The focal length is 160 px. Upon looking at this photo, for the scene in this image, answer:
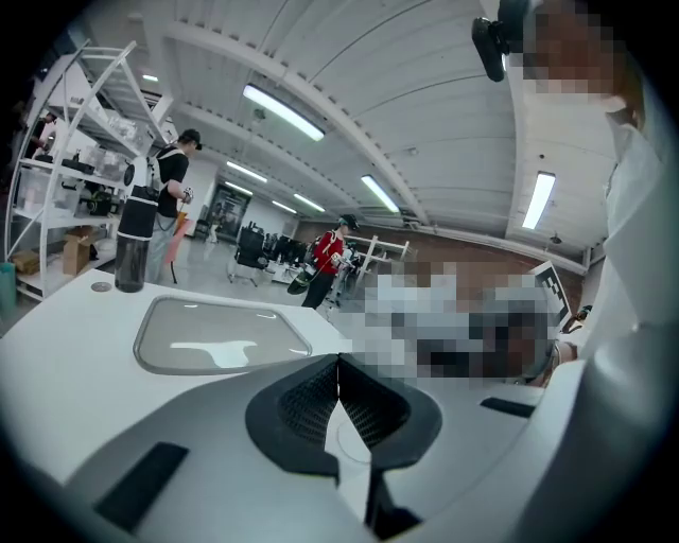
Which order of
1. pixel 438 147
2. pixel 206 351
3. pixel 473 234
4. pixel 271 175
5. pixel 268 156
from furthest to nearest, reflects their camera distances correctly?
pixel 271 175
pixel 268 156
pixel 473 234
pixel 438 147
pixel 206 351

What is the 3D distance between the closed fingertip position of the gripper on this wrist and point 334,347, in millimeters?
394

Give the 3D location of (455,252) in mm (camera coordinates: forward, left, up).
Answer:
(3276, -2745, 439)

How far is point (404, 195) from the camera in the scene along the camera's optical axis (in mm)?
2956

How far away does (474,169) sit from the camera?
167.5 centimetres

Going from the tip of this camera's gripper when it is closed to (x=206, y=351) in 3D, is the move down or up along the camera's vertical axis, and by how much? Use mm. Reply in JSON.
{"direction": "down", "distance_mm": 97}

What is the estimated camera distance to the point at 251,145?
9.842 ft

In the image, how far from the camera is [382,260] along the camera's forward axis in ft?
13.74

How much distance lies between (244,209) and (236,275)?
10.903 ft

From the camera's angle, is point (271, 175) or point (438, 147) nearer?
point (438, 147)

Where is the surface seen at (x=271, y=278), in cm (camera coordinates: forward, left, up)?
(339.5, 150.0, -15.2)

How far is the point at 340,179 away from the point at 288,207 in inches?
98.43

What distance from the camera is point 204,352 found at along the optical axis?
0.23 meters

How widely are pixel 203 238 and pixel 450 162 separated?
23.138ft

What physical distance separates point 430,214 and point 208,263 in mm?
5379

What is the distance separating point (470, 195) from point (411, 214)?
5.712 feet

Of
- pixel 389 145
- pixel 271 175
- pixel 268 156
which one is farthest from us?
pixel 271 175

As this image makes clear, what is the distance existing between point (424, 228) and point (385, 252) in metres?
1.23

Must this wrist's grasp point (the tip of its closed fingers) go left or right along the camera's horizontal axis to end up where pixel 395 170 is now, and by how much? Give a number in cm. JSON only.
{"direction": "right", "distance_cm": 101.9}

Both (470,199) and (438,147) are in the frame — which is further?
(470,199)

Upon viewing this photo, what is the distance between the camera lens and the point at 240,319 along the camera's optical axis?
39.1 centimetres

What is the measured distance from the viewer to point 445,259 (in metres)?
3.41

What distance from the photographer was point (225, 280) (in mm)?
2570

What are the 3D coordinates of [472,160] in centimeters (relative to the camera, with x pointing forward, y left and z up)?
(156.1, -184.7, 153.6)

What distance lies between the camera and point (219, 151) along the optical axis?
3487 millimetres

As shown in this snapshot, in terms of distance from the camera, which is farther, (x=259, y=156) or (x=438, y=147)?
(x=259, y=156)

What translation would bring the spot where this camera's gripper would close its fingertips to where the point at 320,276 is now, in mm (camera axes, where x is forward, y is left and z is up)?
(1725, 214, -1)
